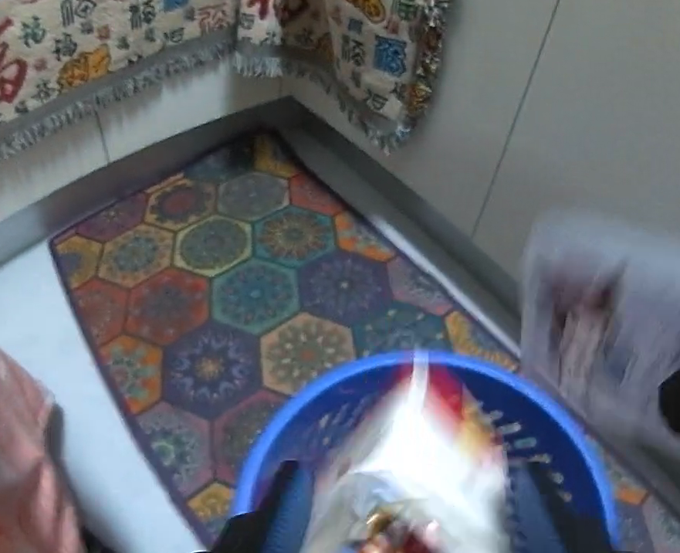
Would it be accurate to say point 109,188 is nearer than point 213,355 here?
No

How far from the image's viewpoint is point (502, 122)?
20.76 inches

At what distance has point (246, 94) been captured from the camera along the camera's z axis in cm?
75.1

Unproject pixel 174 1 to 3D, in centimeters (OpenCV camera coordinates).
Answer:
(-25.4, -40.7, 59.0)

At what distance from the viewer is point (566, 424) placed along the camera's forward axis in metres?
0.312

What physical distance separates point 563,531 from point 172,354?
0.577 meters

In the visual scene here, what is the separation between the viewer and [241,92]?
0.740 meters

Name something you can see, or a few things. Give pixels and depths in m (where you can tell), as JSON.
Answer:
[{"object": "hexagon-patterned rug", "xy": [231, 288], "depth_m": 0.658}, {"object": "empty clear plastic box", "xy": [641, 327]}]

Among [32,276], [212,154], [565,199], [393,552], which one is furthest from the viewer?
[212,154]

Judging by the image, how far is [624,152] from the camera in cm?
40.9

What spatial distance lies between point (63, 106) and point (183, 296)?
1.089 ft

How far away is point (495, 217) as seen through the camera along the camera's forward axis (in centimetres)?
61.0

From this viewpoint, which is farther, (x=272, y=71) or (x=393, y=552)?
(x=272, y=71)

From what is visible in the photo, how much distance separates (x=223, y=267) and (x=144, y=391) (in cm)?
21.3

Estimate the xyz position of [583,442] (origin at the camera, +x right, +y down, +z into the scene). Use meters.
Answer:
(0.181, 0.122, 0.307)

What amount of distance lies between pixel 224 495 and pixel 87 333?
30.5 cm

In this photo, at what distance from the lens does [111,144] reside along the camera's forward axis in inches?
26.33

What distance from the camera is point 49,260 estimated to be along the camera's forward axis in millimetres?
678
